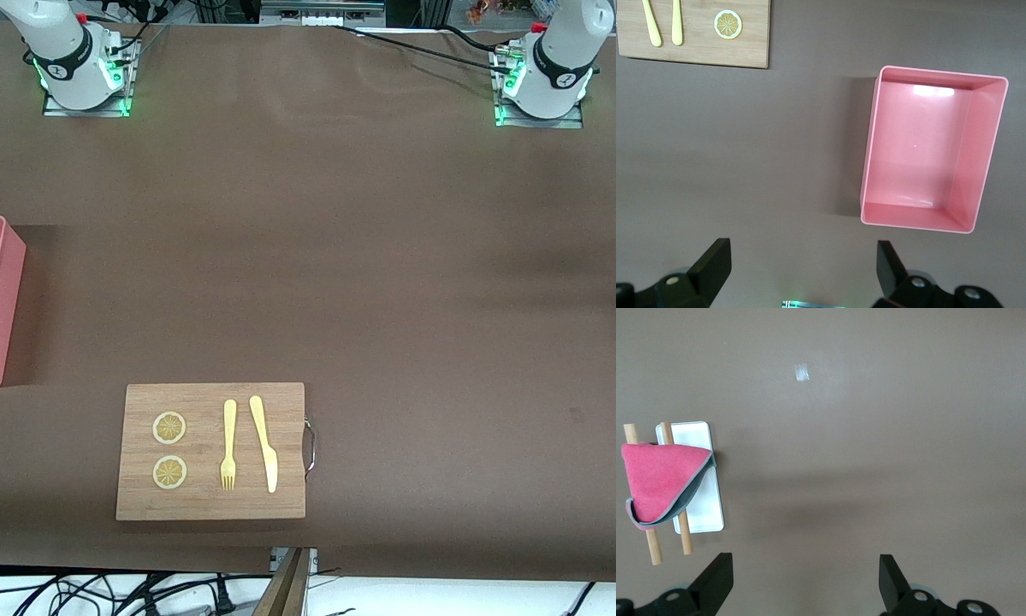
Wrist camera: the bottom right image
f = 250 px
[request] lateral/vertical alignment correction for the cloth at x=664, y=478
Give it in centimeters. Round it.
[reply] Left by 26 centimeters, up by 2 centimeters
[request] How far must you still advance to be level with the cloth at x=664, y=478? Give it in centimeters. Round it.
[reply] ~25 centimeters
